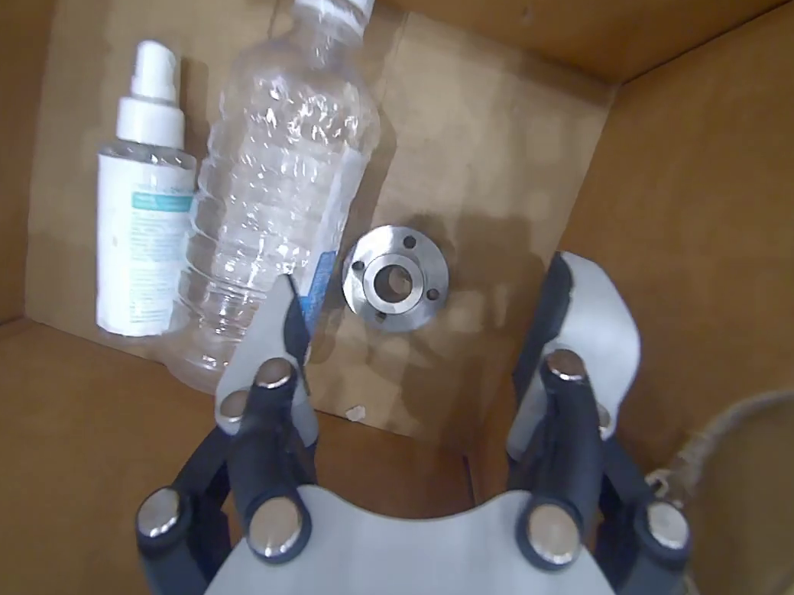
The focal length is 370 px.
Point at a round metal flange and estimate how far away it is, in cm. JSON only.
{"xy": [393, 276], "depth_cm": 20.3}
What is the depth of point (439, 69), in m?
0.178
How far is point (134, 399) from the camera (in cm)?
18.1
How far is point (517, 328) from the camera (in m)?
0.207
